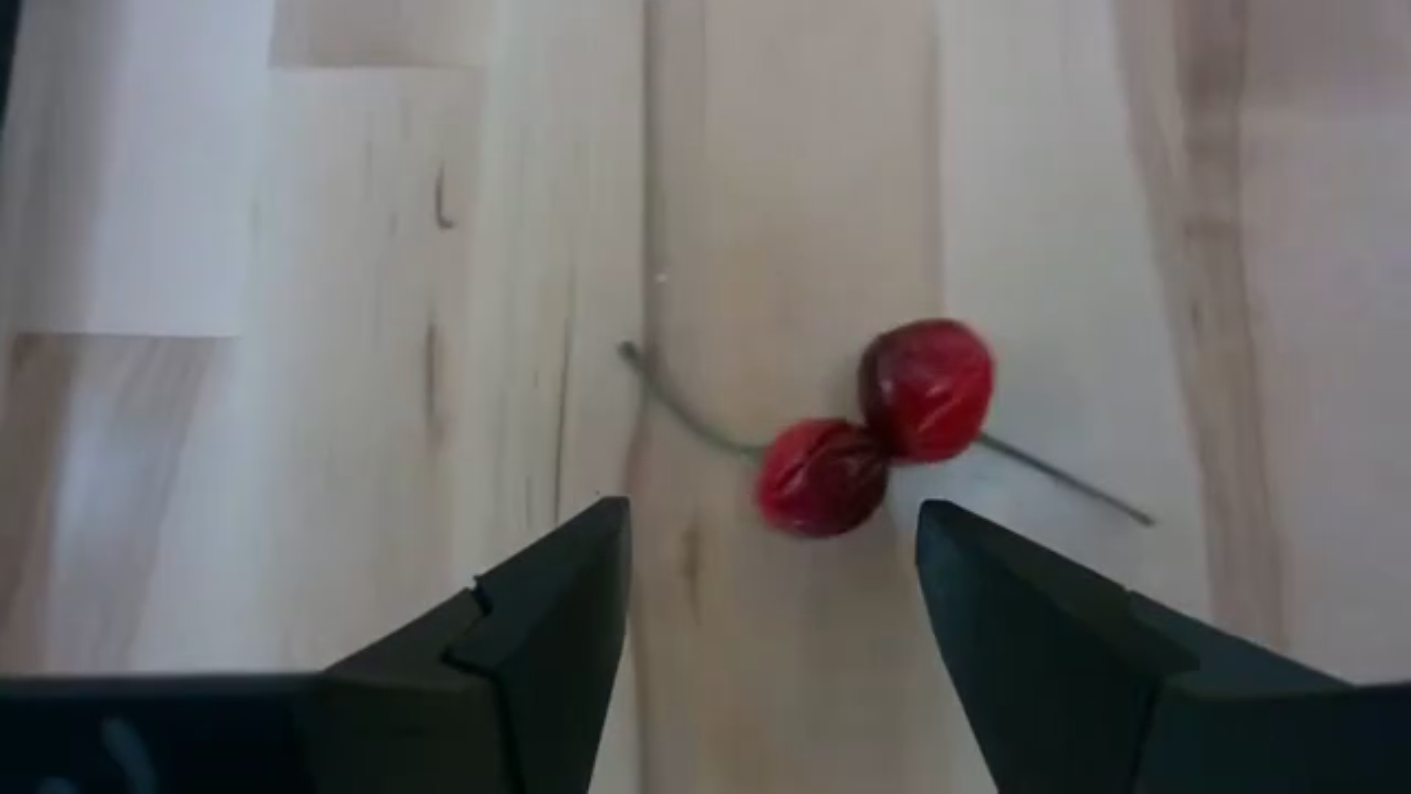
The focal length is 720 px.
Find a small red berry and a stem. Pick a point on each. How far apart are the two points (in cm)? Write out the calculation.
Small red berry: pixel (821, 486), depth ≈ 11.3 cm
Stem: pixel (629, 351), depth ≈ 13.1 cm
Gap in the image plane ≈ 3.9 cm
Depth gap = 13.1 - 11.3 = 1.8 cm
Straight-line distance = √(gap in the image plane² + depth gap²) = √(3.9² + 1.8²) = 4.3 cm
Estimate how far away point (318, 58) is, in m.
0.142
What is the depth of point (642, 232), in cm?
13.4
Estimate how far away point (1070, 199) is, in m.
0.131
